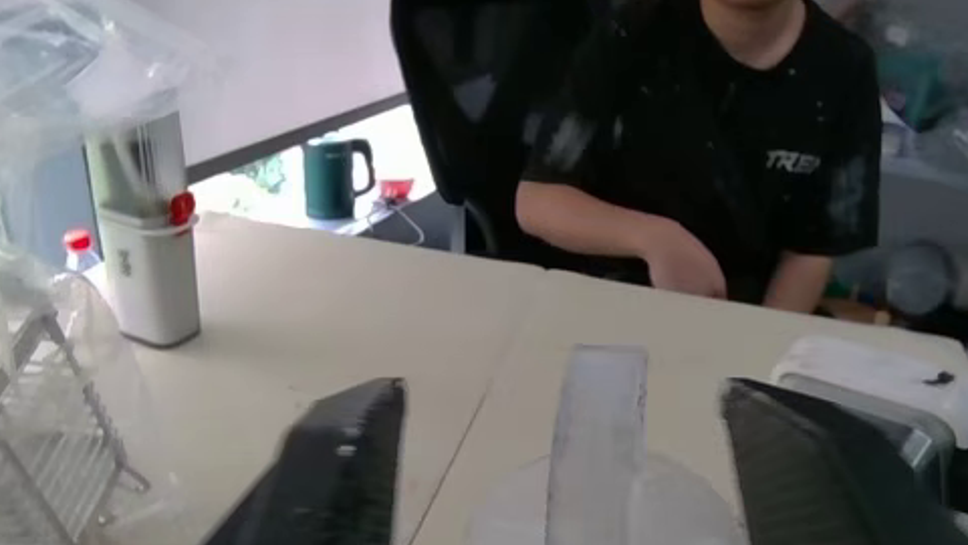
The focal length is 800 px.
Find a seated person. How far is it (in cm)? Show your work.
Position in the image: (729, 124)
Endpoints: (561, 85), (878, 85)
Size in pixels = 878 - 561 = 317 px
Physical size ~ 37.9 cm
Distance = focal length * physical size / size in pixels = 800 * 37.9 / 317 = 95.6 cm
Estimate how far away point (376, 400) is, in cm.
9.1
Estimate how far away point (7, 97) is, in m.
0.31
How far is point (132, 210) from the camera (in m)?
0.56
